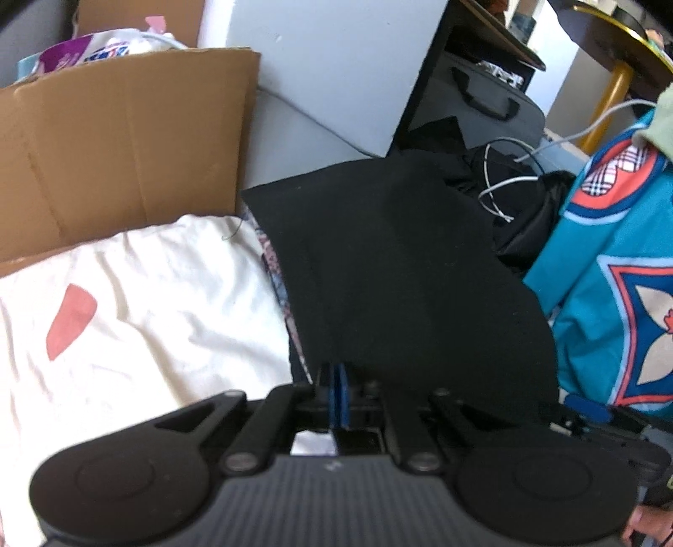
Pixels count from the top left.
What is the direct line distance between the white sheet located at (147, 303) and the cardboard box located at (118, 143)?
157 millimetres

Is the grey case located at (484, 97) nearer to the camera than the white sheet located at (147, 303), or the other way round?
The white sheet

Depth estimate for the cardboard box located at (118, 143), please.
215 millimetres

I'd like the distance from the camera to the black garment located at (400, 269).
213 millimetres

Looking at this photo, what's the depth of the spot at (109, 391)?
193 millimetres

